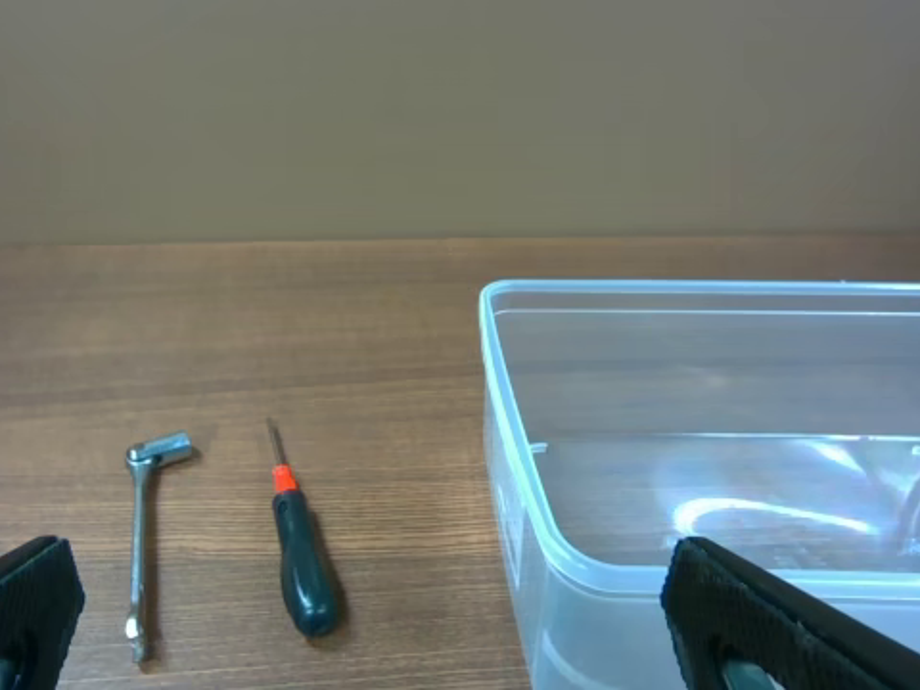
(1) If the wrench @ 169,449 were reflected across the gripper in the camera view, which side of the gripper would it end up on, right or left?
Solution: Right
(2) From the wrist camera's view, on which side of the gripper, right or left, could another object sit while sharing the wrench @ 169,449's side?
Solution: Left
